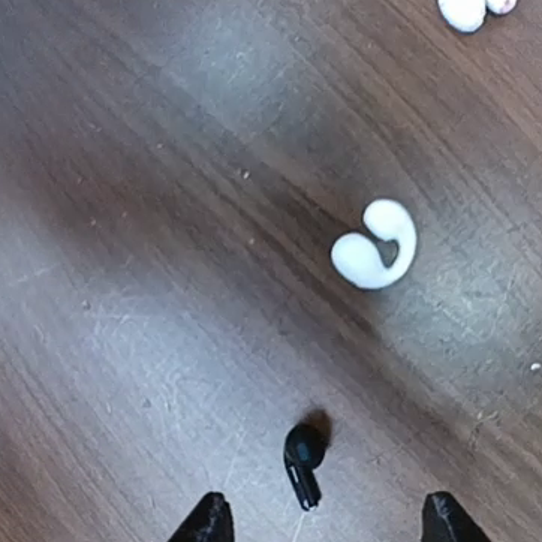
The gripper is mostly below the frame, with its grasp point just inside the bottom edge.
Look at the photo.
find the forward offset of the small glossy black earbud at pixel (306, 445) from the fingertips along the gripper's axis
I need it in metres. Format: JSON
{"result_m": 0.057}
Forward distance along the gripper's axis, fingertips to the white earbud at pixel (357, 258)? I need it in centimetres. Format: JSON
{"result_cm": 7.6}
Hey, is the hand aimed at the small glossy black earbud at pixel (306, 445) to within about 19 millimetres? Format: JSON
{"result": false}
